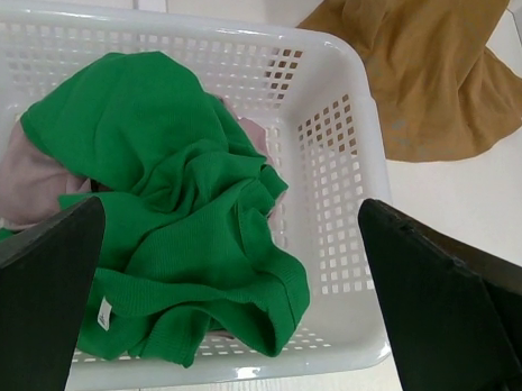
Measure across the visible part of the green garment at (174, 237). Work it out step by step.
Real span ~ 20.9 cm
Edge pixels: (128, 55), (200, 340)
Apparent span = sqrt((200 - 128)**2 + (340 - 55)**2) = 294 px
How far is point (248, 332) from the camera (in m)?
0.27
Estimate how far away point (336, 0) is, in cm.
50.9
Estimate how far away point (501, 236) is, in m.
0.47
